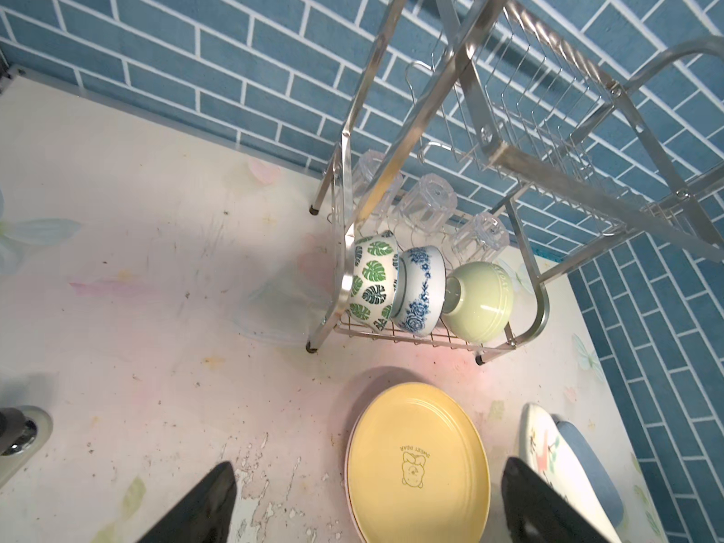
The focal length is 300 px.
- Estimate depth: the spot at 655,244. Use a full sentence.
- Seen from the camera, the spot at 655,244 lies at a depth of 71.3 centimeters.
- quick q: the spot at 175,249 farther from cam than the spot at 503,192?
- No
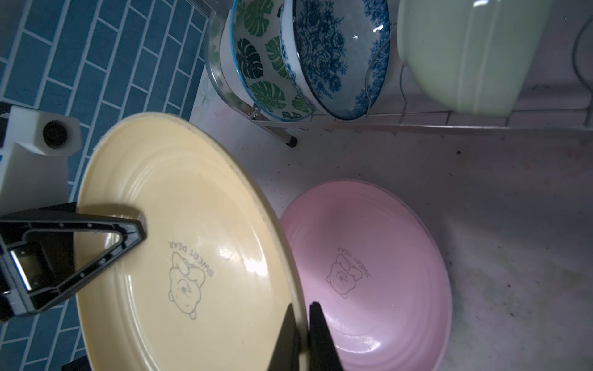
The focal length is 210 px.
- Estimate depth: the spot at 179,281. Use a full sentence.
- Seen from the camera, the spot at 179,281 lies at a depth of 14.0 centimeters.
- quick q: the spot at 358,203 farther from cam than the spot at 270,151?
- No
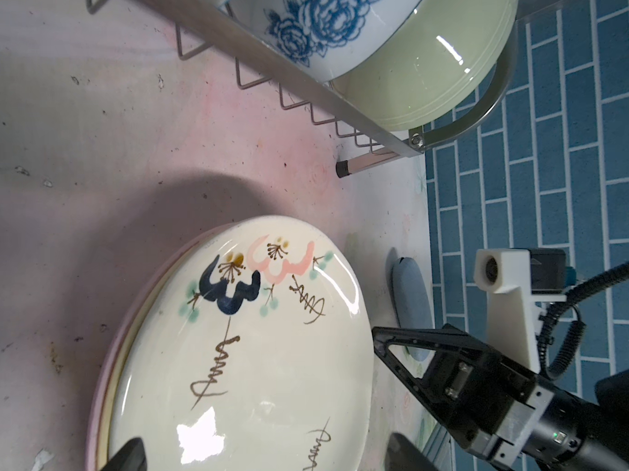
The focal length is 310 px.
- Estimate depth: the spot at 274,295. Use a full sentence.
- Seen from the camera, the spot at 274,295 lies at a depth of 19.1 centimeters.
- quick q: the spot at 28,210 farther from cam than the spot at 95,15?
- No
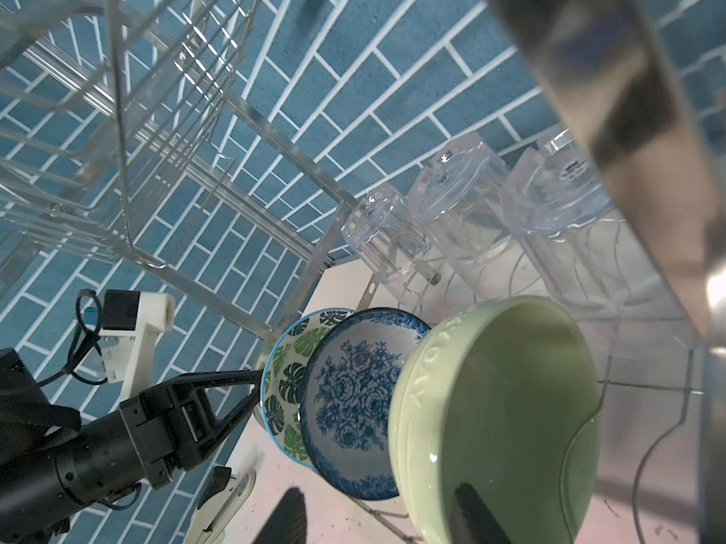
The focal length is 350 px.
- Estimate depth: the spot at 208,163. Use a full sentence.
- Seen from the camera, the spot at 208,163 lies at a depth of 73.5 centimeters.
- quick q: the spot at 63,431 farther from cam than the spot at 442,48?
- No
